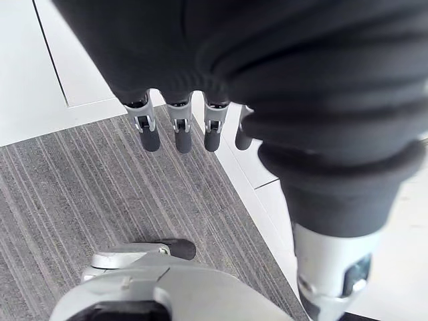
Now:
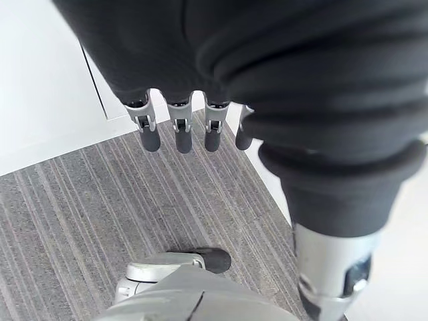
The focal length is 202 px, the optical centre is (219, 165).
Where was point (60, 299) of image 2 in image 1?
[15, 294]
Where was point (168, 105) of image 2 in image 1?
on the gripper
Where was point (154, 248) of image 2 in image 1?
[118, 240]
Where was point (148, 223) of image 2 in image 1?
[112, 216]
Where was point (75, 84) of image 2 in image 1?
[35, 69]
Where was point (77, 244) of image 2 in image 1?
[33, 237]
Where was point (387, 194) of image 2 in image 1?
on the gripper
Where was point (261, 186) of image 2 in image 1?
[226, 181]
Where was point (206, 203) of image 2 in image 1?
[173, 196]
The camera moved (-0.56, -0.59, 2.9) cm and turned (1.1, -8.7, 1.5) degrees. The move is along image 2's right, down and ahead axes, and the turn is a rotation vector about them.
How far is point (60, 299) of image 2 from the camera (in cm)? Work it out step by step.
Same point in image 1: (15, 294)
Lens distortion: too large to triangulate
Depth by eye: about 45.6 cm
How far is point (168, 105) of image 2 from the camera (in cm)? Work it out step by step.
Same point in image 1: it moves with the camera, so can't triangulate
Depth by eye: about 15.1 cm
